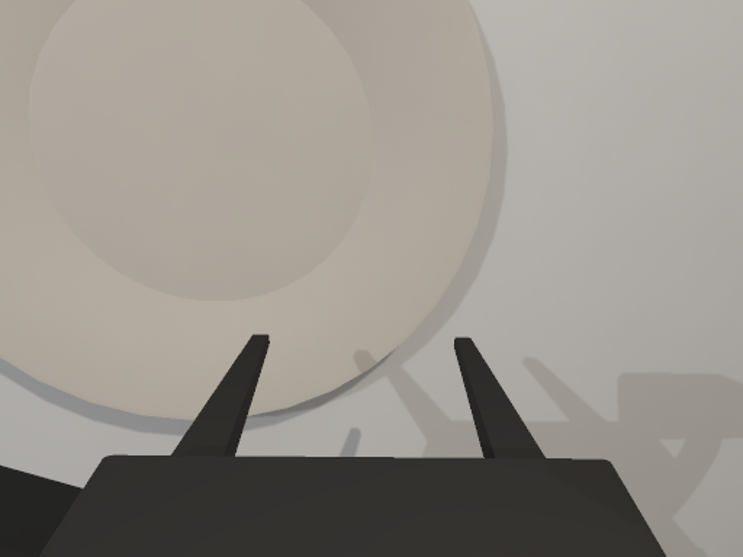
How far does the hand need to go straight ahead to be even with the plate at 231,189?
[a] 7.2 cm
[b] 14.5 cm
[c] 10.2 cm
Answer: [a]
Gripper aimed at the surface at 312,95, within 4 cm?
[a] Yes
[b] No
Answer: [b]
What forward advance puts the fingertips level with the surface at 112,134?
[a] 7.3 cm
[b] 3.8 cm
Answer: [a]
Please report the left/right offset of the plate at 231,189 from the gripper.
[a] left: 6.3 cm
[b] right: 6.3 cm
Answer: [a]
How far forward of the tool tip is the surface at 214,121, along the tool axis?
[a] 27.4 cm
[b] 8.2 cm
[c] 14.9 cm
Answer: [b]
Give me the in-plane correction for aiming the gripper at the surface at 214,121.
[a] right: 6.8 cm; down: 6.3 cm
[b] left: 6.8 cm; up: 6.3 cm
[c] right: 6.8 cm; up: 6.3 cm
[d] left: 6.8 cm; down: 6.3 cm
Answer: [b]
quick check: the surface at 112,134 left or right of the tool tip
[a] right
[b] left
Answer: [b]
